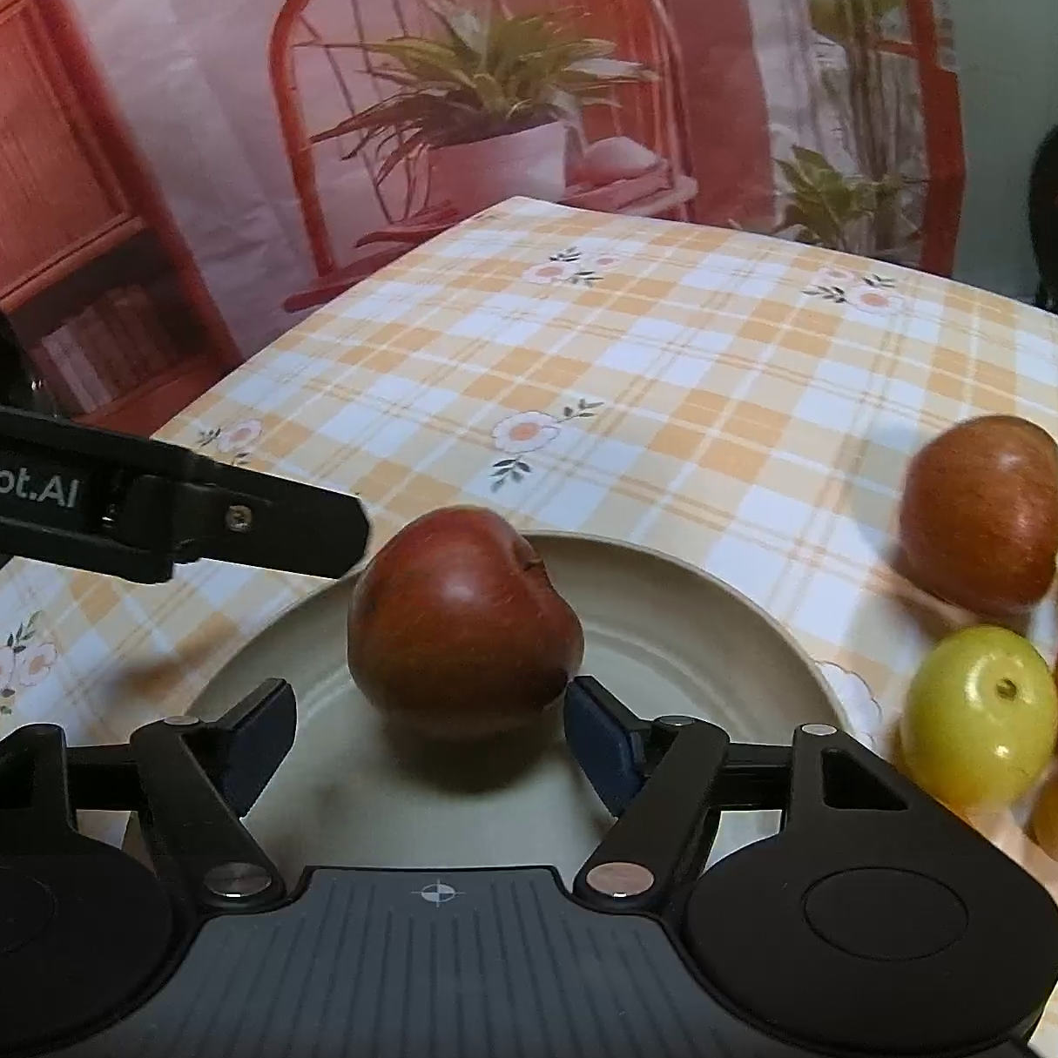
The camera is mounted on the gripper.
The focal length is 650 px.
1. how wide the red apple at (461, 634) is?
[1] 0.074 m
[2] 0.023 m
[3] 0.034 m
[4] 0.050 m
[4]
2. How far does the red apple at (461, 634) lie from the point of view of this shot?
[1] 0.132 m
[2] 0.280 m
[1]
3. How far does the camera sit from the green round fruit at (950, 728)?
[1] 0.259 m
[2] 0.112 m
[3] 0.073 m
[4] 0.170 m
[2]
